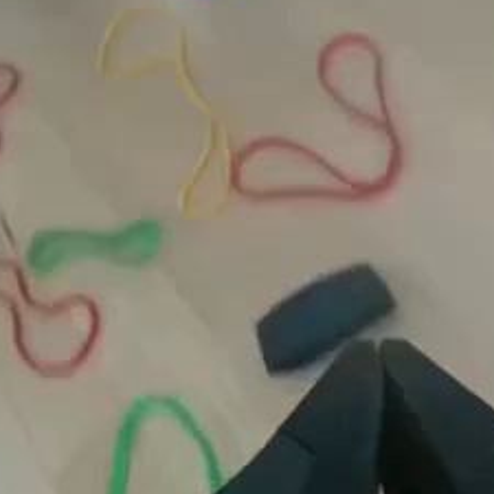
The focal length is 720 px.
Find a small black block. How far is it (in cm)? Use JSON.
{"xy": [343, 304], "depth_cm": 25.6}
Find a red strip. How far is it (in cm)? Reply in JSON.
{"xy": [347, 189], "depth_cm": 29.1}
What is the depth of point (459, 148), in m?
0.277
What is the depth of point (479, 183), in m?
0.269
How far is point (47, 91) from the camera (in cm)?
38.6
